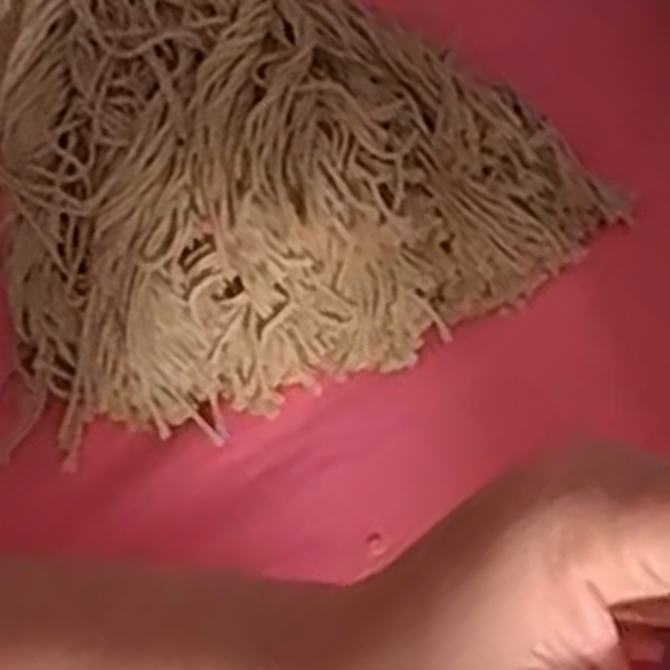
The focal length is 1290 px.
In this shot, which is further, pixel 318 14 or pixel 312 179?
pixel 318 14

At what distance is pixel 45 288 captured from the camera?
1.499ft

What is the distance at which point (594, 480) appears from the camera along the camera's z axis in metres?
0.220

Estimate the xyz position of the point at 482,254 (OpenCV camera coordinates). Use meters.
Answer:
(0.052, -0.028, 0.449)

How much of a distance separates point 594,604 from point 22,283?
293 millimetres

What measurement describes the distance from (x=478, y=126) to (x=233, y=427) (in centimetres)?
13.7

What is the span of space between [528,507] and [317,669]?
0.053m

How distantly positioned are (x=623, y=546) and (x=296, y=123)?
25.0cm

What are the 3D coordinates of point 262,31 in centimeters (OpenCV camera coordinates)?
(-2.6, -10.8, 45.7)

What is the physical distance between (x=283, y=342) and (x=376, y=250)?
0.046 m

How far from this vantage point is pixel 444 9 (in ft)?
1.961

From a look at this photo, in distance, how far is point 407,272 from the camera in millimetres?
451

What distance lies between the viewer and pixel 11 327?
1.508 feet

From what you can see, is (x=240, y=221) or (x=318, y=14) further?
(x=318, y=14)

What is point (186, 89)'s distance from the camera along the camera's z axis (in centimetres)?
46.0

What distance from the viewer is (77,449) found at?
0.438m

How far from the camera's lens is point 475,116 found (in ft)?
1.504

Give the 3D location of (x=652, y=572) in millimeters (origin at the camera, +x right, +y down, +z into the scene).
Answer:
(52, 39, 212)

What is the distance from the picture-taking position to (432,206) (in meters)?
0.452
